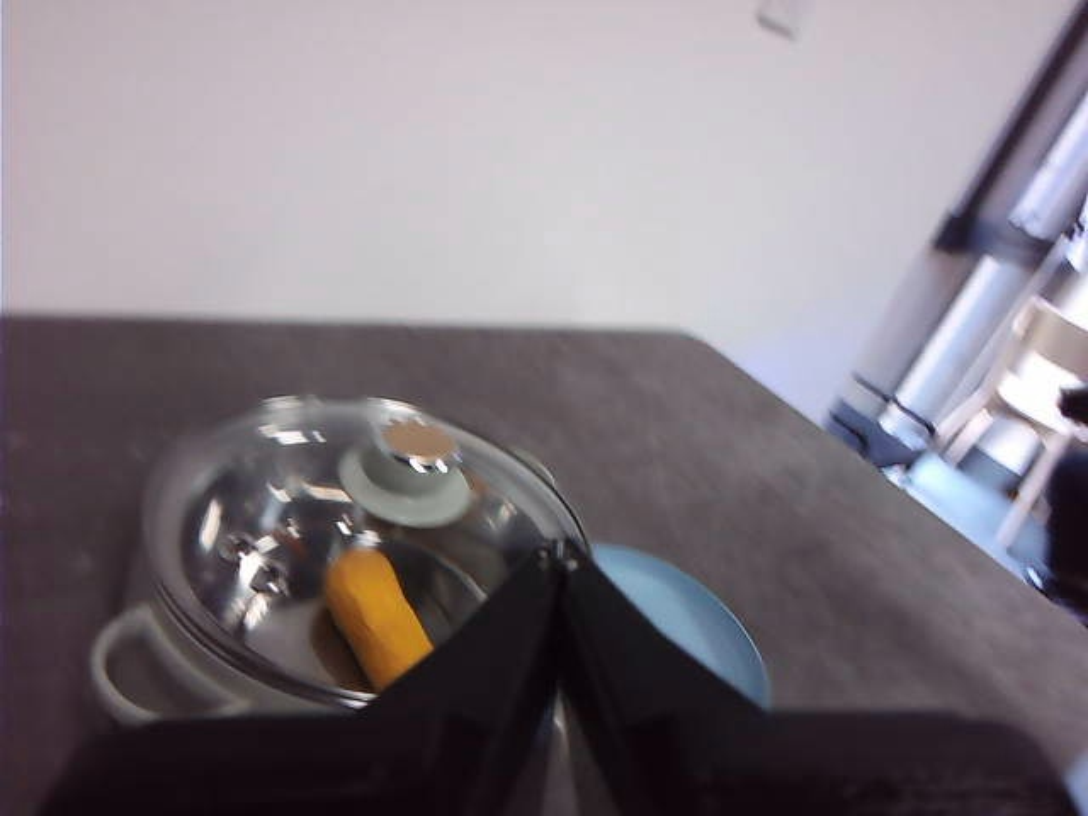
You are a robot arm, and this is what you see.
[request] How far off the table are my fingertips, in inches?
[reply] Approx. 13.1 in.
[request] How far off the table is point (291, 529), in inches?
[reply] Approx. 3.3 in.
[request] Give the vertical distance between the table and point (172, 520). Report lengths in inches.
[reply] Approx. 5.5 in.
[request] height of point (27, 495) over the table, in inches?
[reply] Approx. 0.0 in.
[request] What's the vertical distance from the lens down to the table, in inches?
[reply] Approx. 16.4 in.
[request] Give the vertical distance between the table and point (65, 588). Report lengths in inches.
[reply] Approx. 0.0 in.
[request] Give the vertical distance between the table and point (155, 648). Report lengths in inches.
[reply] Approx. 4.7 in.
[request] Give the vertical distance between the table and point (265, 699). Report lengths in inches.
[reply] Approx. 5.2 in.
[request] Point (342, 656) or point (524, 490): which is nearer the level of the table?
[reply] Point (342, 656).
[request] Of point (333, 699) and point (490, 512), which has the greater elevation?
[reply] Point (333, 699).
